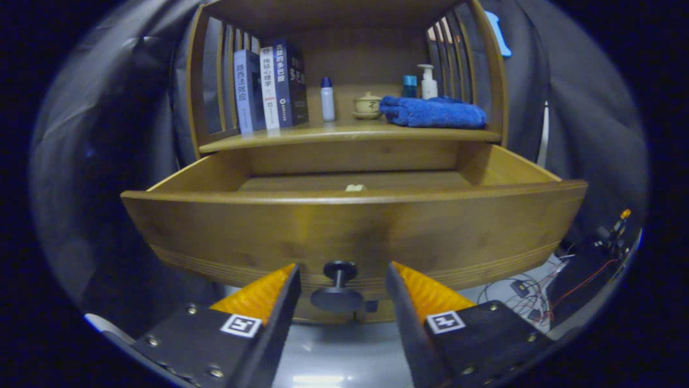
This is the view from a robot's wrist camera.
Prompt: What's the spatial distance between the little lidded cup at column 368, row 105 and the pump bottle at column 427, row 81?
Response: About 18.5 centimetres, straight-line.

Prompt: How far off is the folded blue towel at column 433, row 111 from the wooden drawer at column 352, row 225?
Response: They're about 26.9 centimetres apart.

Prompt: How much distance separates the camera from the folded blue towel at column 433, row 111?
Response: Estimated at 29.0 centimetres.

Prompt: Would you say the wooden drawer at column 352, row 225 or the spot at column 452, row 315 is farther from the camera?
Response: That's the wooden drawer at column 352, row 225.

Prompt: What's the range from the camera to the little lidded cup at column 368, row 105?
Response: About 46.6 centimetres.

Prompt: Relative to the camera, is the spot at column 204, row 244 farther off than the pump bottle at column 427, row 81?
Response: No.

